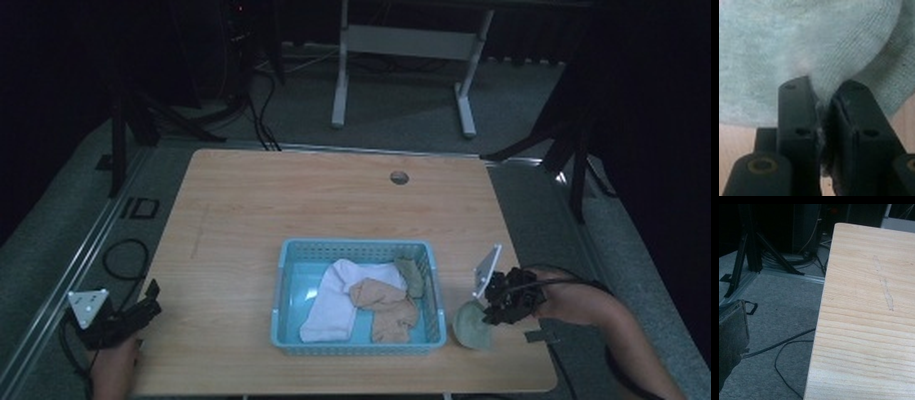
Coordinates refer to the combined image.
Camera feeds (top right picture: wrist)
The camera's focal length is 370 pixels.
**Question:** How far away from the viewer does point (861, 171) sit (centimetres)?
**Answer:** About 8.2 centimetres

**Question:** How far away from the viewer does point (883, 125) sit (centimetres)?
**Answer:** About 8.6 centimetres

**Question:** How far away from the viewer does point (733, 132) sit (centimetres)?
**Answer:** About 19.3 centimetres

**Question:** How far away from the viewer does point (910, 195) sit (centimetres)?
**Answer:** About 6.7 centimetres

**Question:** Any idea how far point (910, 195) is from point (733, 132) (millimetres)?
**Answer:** About 140 millimetres

